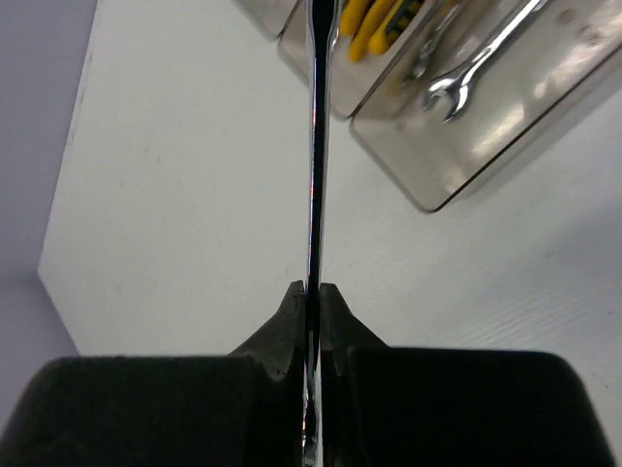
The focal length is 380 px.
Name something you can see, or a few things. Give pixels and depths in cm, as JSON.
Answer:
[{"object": "wrench", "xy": [466, 80], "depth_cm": 24.4}]

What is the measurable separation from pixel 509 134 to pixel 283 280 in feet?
0.778

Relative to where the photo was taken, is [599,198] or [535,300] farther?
[535,300]

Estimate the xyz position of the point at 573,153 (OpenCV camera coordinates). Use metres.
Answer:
(0.149, -0.048, 0.218)

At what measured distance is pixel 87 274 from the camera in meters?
0.676

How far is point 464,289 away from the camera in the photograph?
0.273m

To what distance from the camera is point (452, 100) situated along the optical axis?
25.2 centimetres

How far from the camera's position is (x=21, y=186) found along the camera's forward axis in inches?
24.55

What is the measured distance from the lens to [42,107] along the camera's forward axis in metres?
0.538

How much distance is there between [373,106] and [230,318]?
0.946 ft

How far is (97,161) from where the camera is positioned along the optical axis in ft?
1.877

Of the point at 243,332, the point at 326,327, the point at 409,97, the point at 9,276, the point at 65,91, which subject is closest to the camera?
the point at 326,327

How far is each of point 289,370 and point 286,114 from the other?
299 mm

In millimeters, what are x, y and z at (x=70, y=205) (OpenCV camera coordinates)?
(-430, -53, 664)

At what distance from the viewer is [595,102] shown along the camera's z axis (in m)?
0.208

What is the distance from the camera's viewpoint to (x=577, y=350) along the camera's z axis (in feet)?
0.777

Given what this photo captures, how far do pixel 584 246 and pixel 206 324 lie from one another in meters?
0.405

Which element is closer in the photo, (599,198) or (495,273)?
(599,198)
